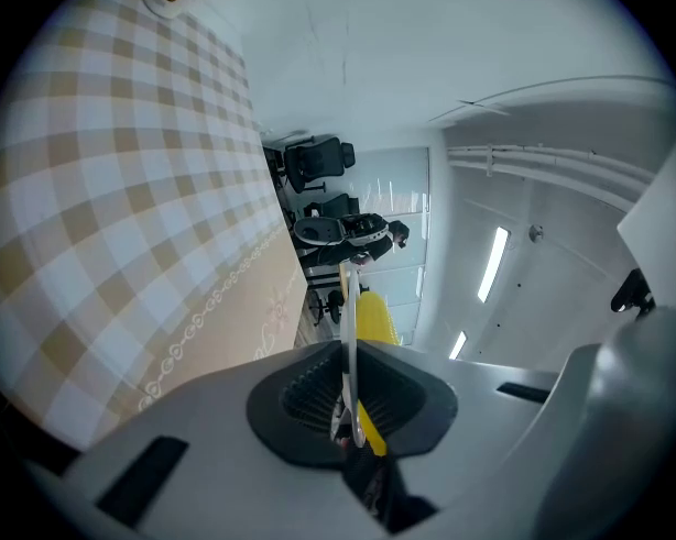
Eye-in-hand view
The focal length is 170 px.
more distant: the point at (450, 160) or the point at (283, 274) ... The point at (450, 160)
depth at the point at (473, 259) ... 2.60 meters
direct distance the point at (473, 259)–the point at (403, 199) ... 1.79 meters
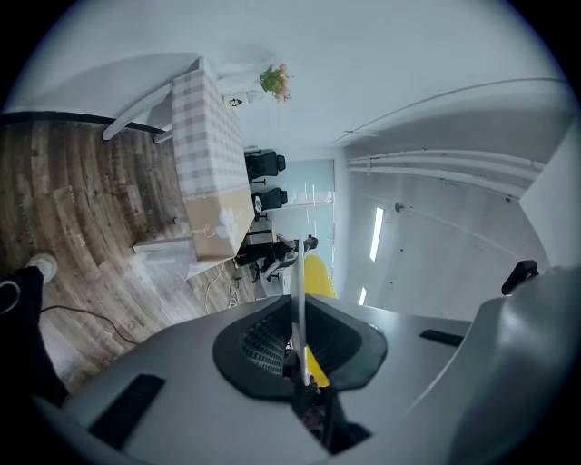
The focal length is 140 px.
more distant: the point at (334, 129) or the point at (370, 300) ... The point at (370, 300)
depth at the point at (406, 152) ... 1.41 meters
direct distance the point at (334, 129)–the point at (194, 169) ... 1.92 meters
